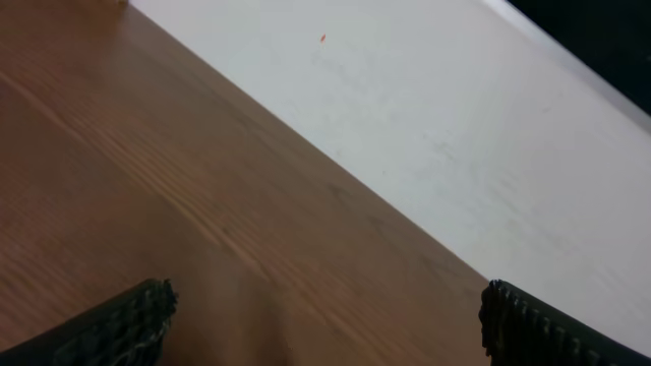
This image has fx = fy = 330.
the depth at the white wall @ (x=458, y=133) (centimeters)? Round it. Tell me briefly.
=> The range from the camera to the white wall @ (x=458, y=133) is 56 cm.
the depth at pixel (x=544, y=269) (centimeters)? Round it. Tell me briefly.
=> The range from the camera to pixel (x=544, y=269) is 62 cm.
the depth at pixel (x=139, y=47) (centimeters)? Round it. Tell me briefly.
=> The range from the camera to pixel (x=139, y=47) is 51 cm.
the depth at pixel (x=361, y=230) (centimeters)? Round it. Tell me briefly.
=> The range from the camera to pixel (x=361, y=230) is 50 cm.
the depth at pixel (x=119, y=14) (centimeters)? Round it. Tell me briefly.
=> The range from the camera to pixel (x=119, y=14) is 55 cm.
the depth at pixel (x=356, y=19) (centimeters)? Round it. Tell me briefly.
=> The range from the camera to pixel (x=356, y=19) is 54 cm.
